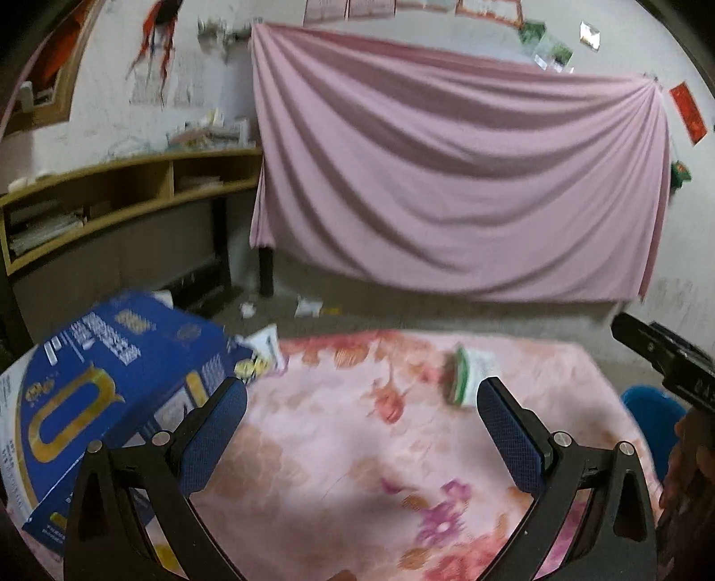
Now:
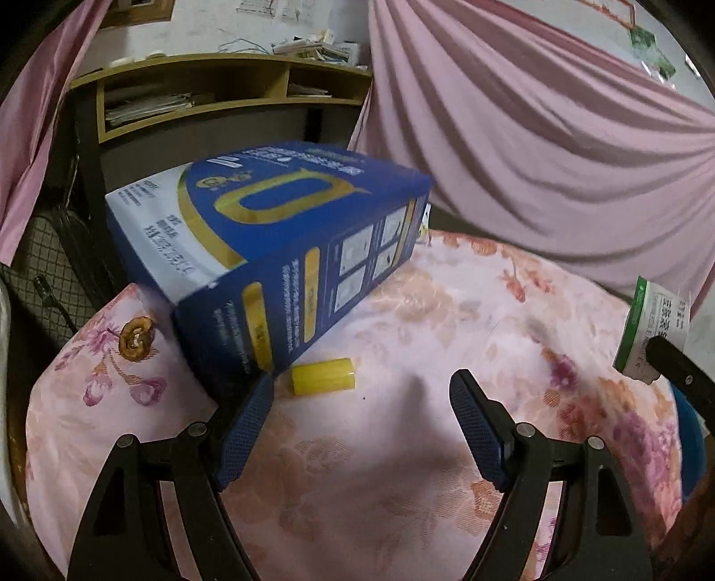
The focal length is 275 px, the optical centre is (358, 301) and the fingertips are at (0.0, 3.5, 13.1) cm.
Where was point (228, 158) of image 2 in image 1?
[56, 343]
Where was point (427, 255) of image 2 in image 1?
[267, 396]
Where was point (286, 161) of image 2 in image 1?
[88, 348]
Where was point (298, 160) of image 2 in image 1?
[98, 343]
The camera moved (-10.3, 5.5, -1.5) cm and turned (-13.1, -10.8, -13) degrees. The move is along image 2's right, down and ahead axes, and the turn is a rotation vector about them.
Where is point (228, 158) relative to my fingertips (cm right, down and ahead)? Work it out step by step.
Same point in image 1: (56, 343)
Lens distortion: too large to triangulate
Estimated depth ~ 14.9 cm
Right of the camera ~ -8.6 cm
Down from the camera ~ -9.5 cm
Offset = (right, down, depth) - fingertips = (-8.6, -9.5, 14.9) - (0.0, 3.5, 13.1) = (-8.6, -13.0, 1.8) cm
Would closing now pinch that exact spot? no
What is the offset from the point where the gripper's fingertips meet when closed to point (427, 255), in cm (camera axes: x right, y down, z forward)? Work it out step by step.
Same point in image 1: (267, 396)
Lens distortion: too large to triangulate
Estimated depth ~ 23.4 cm
Right of the camera ~ 6.0 cm
Down from the camera ~ -4.0 cm
Offset = (right, down, depth) - fingertips = (6.0, -4.0, 23.4) - (0.0, 3.5, 13.1) = (6.0, -7.5, 10.3) cm
Would closing now pinch that exact spot? no
